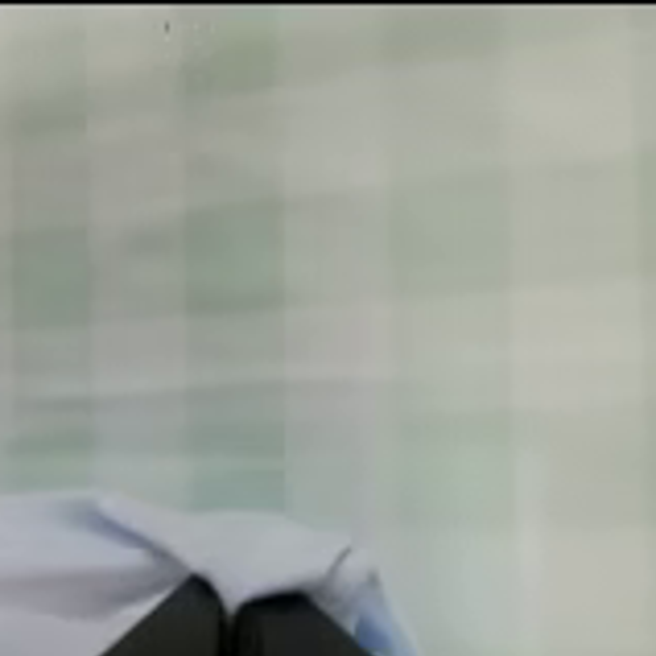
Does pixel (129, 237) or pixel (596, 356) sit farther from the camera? pixel (129, 237)
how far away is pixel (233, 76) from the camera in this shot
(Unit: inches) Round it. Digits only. 14
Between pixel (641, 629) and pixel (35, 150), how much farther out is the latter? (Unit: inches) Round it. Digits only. 3
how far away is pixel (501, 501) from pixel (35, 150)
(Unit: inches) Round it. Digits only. 9
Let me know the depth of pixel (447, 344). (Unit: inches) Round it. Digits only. 13
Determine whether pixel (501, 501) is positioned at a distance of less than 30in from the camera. yes
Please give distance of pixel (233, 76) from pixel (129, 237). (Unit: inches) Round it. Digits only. 3
